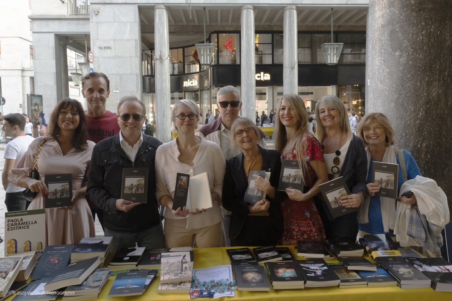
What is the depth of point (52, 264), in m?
2.244
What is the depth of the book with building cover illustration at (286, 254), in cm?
243.8
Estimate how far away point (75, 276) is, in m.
1.974
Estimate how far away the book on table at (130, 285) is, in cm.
197.9
